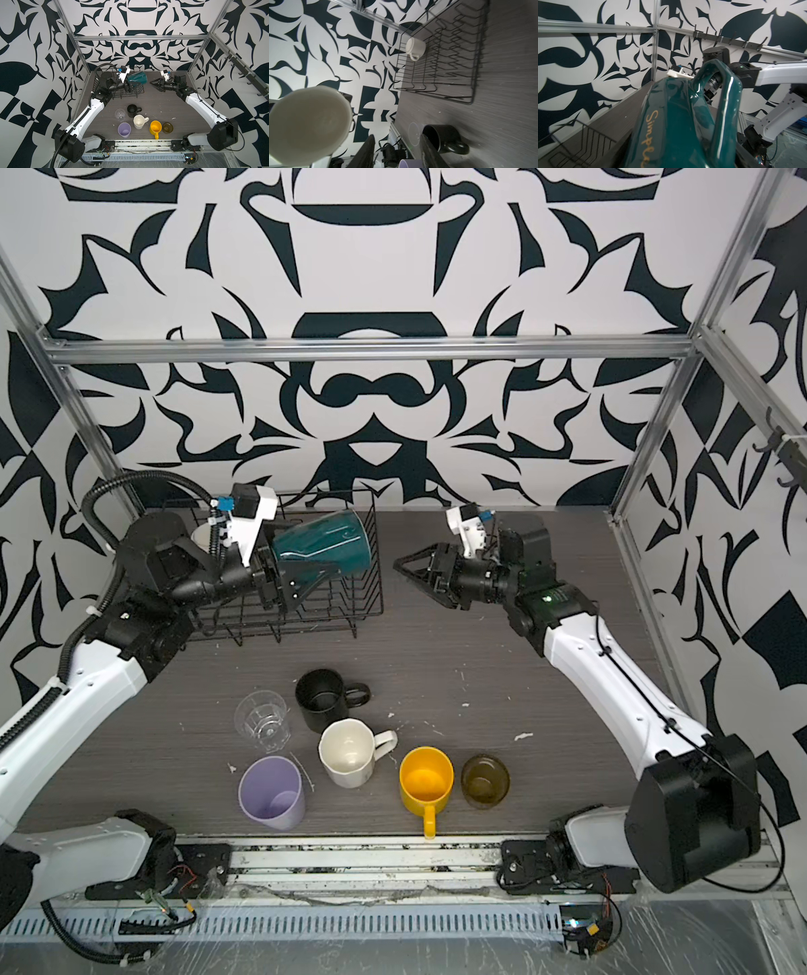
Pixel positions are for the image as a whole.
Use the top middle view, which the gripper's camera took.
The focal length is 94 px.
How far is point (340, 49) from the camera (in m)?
0.62
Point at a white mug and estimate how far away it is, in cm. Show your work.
Position in the image: (415, 46)
Edge pixels: (405, 45), (424, 53)
Size in pixels = √((424 - 405)² + (53 - 45)²) = 21 px
Actual size ≈ 10.5 cm
Distance = focal length × actual size / size in pixels = 94 × 10.5 / 21 = 47.0 cm
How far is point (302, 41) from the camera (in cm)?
54.4
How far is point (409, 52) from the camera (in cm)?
49.2
